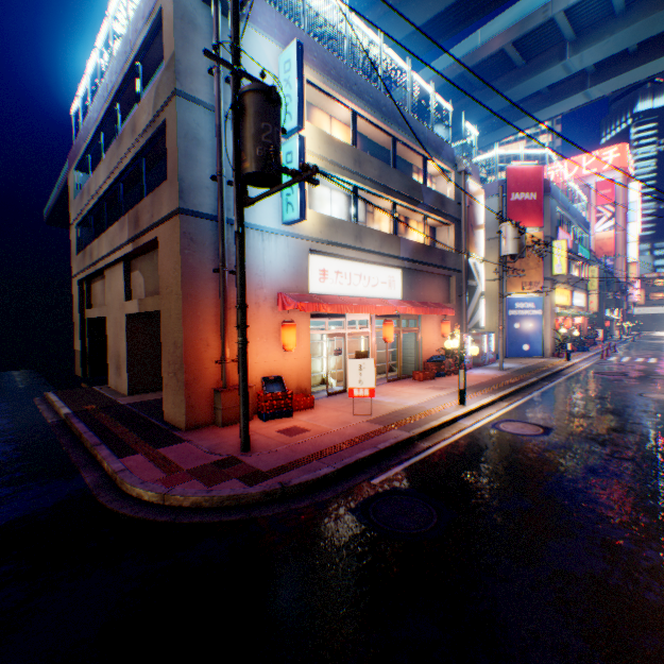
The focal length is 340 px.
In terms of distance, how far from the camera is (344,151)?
13178mm

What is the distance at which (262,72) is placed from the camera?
7.51 meters

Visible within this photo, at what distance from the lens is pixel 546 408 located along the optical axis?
11354 millimetres

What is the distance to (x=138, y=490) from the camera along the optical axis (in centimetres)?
586

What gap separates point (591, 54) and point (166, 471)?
38.6 metres

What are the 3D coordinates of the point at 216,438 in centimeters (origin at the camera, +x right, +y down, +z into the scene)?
(-283, 260, 832)

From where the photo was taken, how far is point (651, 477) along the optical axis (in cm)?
629

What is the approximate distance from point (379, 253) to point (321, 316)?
4348 mm

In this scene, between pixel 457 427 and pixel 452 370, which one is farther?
pixel 452 370

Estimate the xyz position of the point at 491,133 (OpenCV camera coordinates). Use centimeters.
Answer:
(1729, -2152, 3681)

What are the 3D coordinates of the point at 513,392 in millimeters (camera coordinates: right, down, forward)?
(7277, 2419, 13542)

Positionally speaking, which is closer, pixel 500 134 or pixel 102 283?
pixel 102 283

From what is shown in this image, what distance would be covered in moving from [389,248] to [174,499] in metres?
12.8

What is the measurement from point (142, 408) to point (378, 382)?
372 inches

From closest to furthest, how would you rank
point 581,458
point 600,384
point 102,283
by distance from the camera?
point 581,458 → point 600,384 → point 102,283

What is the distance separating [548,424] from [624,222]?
70285 millimetres

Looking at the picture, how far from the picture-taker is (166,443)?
315 inches

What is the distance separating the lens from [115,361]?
49.4 ft

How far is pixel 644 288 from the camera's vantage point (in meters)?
75.5

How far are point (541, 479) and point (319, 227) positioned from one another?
9837mm

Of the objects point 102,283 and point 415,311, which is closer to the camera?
point 415,311

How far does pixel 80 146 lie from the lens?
17.7m

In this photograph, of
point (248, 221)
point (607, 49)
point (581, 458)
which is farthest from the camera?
point (607, 49)
